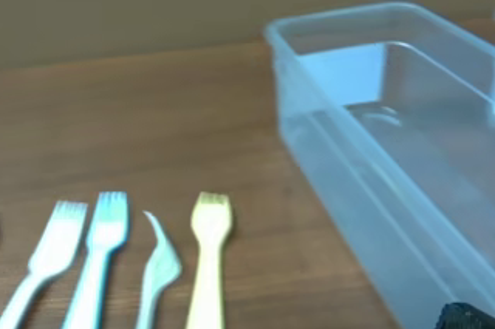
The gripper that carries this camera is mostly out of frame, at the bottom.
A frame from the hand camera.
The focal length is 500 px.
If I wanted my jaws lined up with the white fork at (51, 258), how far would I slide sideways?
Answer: 101 millimeters to the left
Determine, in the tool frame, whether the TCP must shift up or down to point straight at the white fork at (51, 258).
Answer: Down
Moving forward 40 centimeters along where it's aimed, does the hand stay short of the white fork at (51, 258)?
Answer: No
